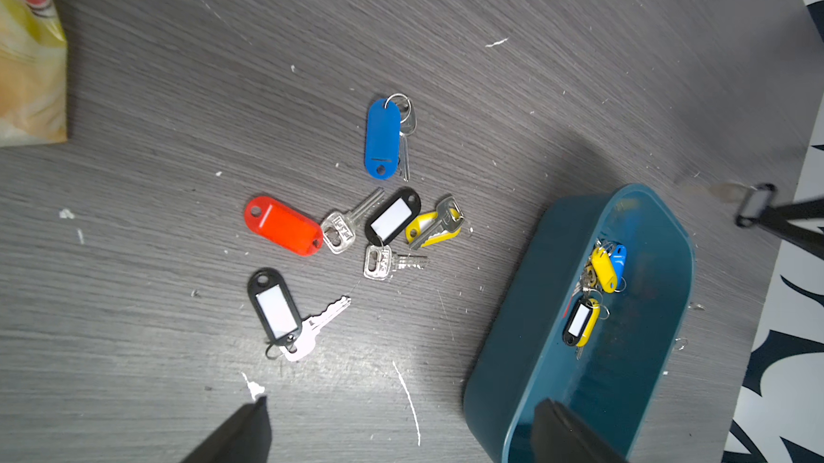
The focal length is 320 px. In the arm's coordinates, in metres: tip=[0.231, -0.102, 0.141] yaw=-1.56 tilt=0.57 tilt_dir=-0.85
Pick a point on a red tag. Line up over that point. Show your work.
Red tag: pixel (272, 219)
Where the gripper would land: (309, 306)
Error right in the image ≈ -0.021 m
Error up in the image ≈ 0.054 m
Image right, in the arm's axes = (cos(yaw), sin(yaw)) = (cos(-1.56), sin(-1.56)) = (0.011, -1.000)
Image up, in the arm's axes = (-sin(yaw), cos(yaw)) = (1.000, 0.011)
Move = error right × image right + error up × image up = -0.021 × (0.011, -1.000) + 0.054 × (1.000, 0.011) = (0.054, 0.022) m
Target = tip + move = (0.231, -0.102) + (0.054, 0.022) = (0.285, -0.080) m
Length of the move = √(0.054² + 0.022²) = 0.058 m
Lined up to begin with (within 0.02 m)? 0.058 ≥ 0.02, so no
